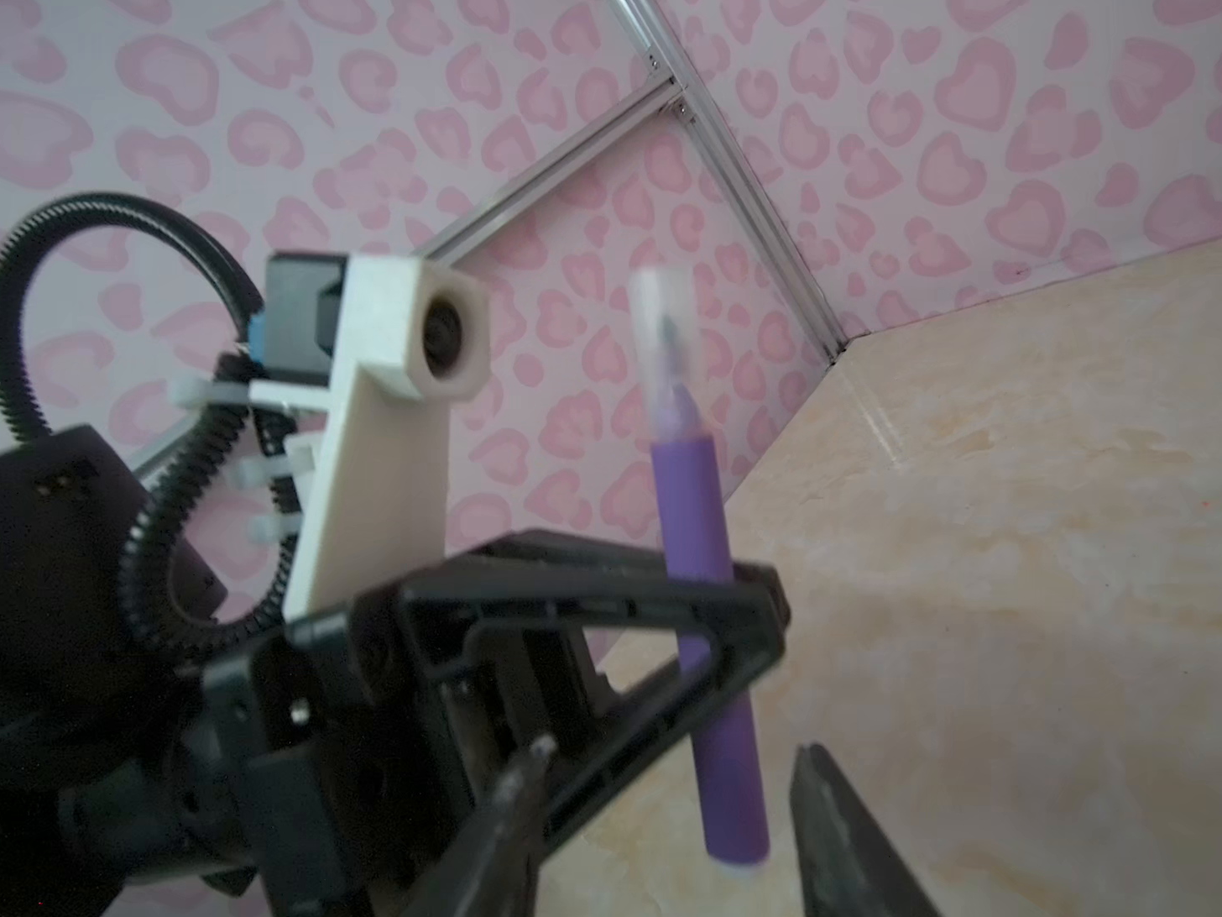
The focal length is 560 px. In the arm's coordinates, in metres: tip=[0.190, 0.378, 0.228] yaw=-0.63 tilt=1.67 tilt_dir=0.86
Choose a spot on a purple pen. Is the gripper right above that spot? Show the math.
Purple pen: at (682, 485)
Going straight down, the gripper lands: below the image
Error right in the image ~ 0.024 m
Error up in the image ~ 0.045 m
Image right, in the arm's axes = (cos(yaw), sin(yaw)) = (cos(-0.63), sin(-0.63)) = (0.808, -0.589)
Image up, in the arm's axes = (-sin(yaw), cos(yaw)) = (0.589, 0.808)
Move = error right * image right + error up * image up = 0.024 * (0.808, -0.589) + 0.045 * (0.589, 0.808) = (0.046, 0.022) m
New position = tip + move = (0.190, 0.378) + (0.046, 0.022) = (0.236, 0.400) m
Length of the move = sqrt(0.046**2 + 0.022**2) = 0.051 m
Lined up (within 0.02 m)? 0.051 >= 0.02, so no
